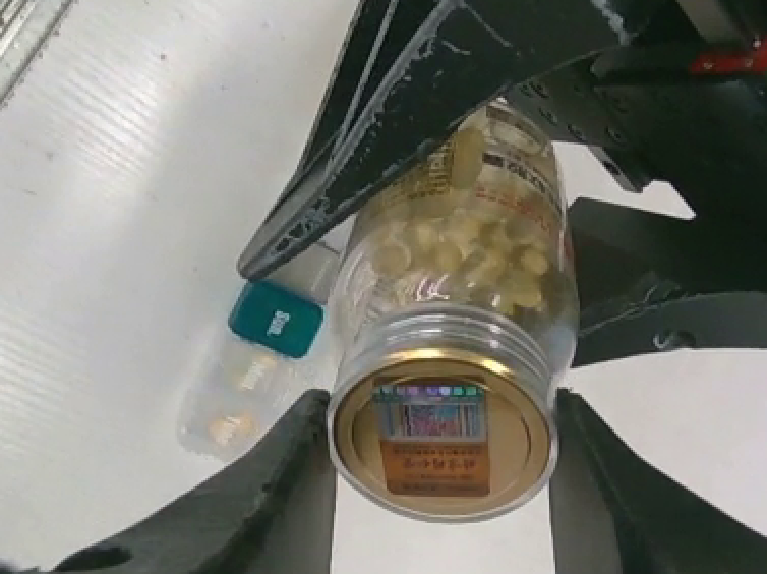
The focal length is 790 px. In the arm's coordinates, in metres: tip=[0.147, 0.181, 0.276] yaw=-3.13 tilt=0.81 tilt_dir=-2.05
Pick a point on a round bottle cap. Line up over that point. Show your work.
Round bottle cap: at (440, 434)
Going straight down, the gripper lands at: (447, 410)
Error right in the image: about -0.009 m
Error up in the image: about 0.002 m
Image right, in the arm's axes = (cos(yaw), sin(yaw)) = (cos(-3.13), sin(-3.13)) = (-1.000, -0.012)
Image up, in the arm's axes = (-sin(yaw), cos(yaw)) = (0.012, -1.000)
Move = error right * image right + error up * image up = -0.009 * (-1.000, -0.012) + 0.002 * (0.012, -1.000) = (0.009, -0.002) m
Target = tip + move = (0.147, 0.181) + (0.009, -0.002) = (0.156, 0.179) m
Length of the move = sqrt(0.009^2 + (-0.002)^2) = 0.009 m
Lined up to begin with (within 0.02 m)? 0.009 < 0.02, so yes
